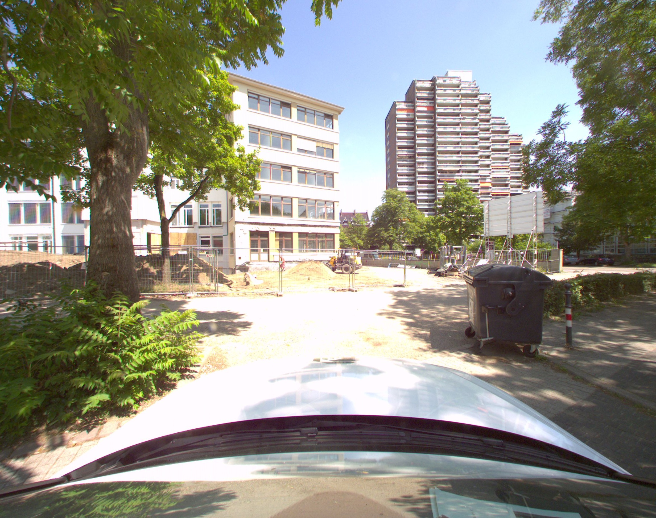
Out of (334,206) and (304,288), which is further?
(334,206)

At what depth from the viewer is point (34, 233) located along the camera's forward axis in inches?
1326

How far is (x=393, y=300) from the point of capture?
31.4ft

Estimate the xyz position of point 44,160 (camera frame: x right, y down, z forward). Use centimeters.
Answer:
(-236, -81, 218)

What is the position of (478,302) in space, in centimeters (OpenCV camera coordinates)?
(247, 70, 420)

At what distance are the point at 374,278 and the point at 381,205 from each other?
25290 mm

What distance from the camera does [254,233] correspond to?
3516 cm

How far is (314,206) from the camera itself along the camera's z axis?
3294 centimetres

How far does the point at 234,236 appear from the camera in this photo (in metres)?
28.3

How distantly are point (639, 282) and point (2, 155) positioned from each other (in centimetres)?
1543

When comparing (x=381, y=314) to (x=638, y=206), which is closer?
(x=381, y=314)

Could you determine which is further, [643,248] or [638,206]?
[643,248]

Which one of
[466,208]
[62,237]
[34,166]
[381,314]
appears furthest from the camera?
[62,237]

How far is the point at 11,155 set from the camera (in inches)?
86.4

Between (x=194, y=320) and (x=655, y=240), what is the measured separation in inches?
2426

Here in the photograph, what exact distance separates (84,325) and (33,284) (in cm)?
1247

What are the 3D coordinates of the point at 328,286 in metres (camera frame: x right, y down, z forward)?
(0.06, 1.51, 14.47)

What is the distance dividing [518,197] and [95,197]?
93.8ft

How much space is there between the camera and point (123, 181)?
3.42 meters

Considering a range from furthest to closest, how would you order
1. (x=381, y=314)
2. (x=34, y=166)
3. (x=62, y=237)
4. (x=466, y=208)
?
1. (x=62, y=237)
2. (x=466, y=208)
3. (x=381, y=314)
4. (x=34, y=166)

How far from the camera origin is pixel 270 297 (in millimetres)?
10664

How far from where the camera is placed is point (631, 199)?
9.40 m

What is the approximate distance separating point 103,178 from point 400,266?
1396 inches
